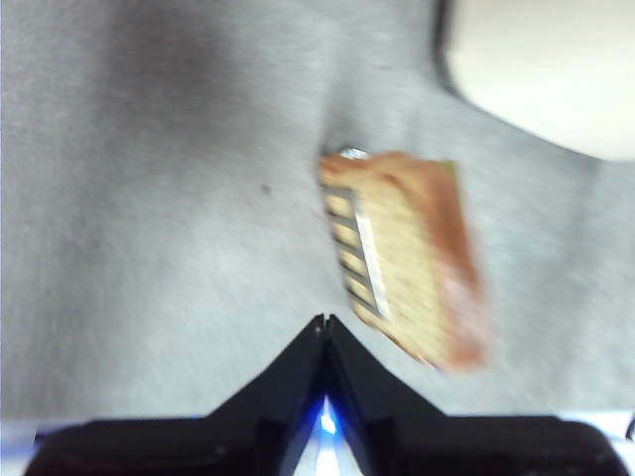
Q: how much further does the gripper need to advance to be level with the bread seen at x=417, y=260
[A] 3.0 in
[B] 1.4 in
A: A
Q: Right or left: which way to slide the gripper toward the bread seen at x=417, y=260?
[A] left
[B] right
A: B
